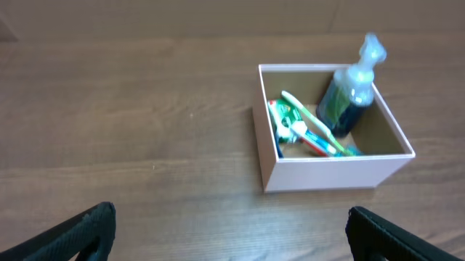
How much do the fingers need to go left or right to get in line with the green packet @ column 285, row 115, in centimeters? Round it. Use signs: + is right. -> 9
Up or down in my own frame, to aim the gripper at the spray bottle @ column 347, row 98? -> down
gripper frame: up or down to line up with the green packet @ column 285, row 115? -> down
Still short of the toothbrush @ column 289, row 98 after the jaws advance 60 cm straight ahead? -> No.
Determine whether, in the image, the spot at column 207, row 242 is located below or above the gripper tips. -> Below.
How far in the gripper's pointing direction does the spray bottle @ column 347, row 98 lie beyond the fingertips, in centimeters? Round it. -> 29
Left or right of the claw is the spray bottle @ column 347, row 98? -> right
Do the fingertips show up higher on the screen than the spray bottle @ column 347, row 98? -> No.
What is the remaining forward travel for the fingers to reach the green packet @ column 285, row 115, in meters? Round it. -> 0.33
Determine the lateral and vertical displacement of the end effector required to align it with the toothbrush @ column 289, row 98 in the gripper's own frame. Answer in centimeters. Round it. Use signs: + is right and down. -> 11, 7
